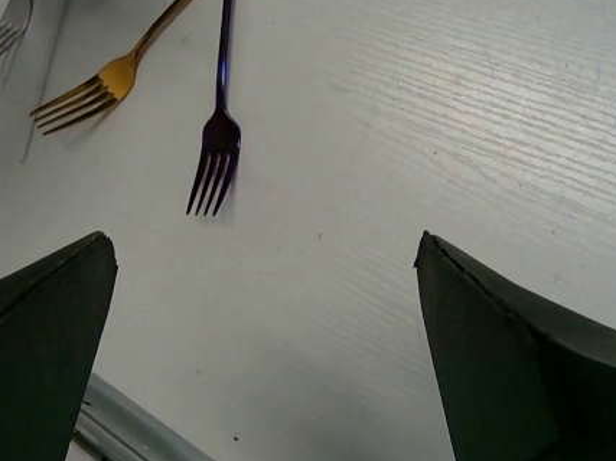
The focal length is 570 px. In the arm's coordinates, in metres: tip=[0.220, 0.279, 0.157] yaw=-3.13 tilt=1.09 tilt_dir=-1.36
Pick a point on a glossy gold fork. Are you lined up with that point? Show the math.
Glossy gold fork: at (120, 77)
Going straight down, the gripper lands at: (383, 264)
Offset right in the picture ≈ -0.160 m
Offset up in the picture ≈ 0.116 m
Picture right, in the arm's axes = (cos(yaw), sin(yaw)) = (cos(-3.13), sin(-3.13)) = (-1.000, -0.012)
Picture up, in the arm's axes = (-sin(yaw), cos(yaw)) = (0.012, -1.000)
Move = offset right × picture right + offset up × picture up = -0.160 × (-1.000, -0.012) + 0.116 × (0.012, -1.000) = (0.161, -0.114) m
Target = tip + move = (0.220, 0.279) + (0.161, -0.114) = (0.381, 0.165) m
Length of the move = √(0.161² + (-0.114)²) = 0.197 m
Lined up (within 0.02 m)? 0.197 ≥ 0.02, so no
